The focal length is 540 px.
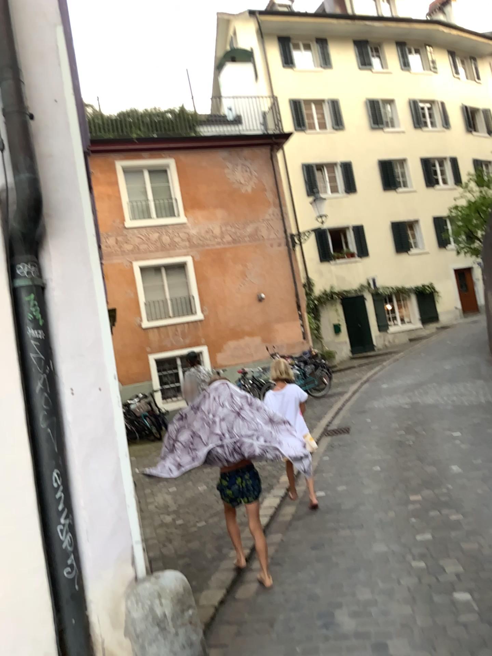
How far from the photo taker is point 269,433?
3.25 m

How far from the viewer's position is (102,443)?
2316mm

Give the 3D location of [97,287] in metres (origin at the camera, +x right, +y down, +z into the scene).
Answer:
(-0.66, -0.17, 2.40)

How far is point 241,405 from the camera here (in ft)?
11.0

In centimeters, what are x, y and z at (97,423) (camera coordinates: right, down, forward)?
(-64, 41, 232)

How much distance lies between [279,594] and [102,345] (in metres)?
1.83

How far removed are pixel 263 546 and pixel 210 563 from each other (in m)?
0.41

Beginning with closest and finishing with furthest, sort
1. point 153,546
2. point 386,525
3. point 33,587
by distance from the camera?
point 33,587 → point 386,525 → point 153,546

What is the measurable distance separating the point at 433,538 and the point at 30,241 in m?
3.01

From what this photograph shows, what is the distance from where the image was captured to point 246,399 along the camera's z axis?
3.42 meters

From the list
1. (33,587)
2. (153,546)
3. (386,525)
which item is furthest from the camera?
(153,546)

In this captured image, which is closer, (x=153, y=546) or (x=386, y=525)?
(x=386, y=525)

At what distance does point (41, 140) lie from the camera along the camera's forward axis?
7.70 feet

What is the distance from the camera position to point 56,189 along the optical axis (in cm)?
237

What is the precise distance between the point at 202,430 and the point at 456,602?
1.61 metres

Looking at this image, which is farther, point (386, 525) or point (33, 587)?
point (386, 525)

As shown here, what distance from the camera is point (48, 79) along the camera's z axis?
2.41 meters

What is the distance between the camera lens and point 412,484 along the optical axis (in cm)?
463

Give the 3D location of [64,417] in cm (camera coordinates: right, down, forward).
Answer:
(-76, 38, 226)

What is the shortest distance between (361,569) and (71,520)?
1.88m

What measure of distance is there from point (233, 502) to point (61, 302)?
1.68 metres

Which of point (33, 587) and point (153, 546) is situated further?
point (153, 546)

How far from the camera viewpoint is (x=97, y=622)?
2.19m
